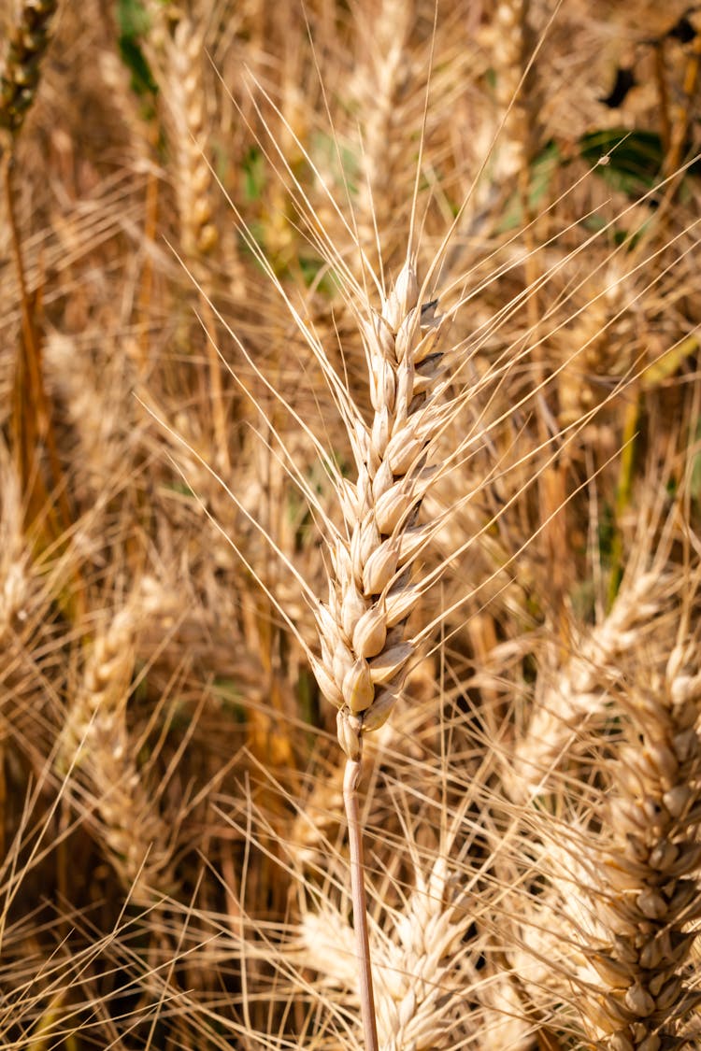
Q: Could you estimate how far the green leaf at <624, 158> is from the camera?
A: That's 54.6 cm.
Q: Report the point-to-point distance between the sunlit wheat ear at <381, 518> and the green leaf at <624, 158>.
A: approx 28.4 cm
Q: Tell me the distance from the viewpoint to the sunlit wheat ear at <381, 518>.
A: It's 30.7 cm away.
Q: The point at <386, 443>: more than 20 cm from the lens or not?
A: yes
